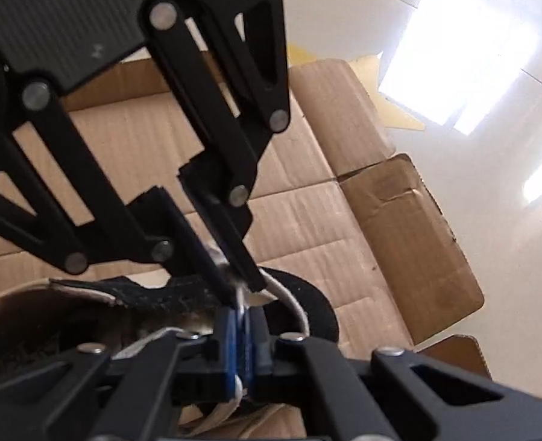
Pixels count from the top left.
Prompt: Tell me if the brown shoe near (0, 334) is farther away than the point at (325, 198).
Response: no

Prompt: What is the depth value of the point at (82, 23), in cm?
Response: 9.6

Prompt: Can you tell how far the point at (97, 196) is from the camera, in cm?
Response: 11.7

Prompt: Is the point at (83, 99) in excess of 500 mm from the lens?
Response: no

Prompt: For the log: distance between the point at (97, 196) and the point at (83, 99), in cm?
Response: 28.1

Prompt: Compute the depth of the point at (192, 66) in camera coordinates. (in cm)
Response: 11.6

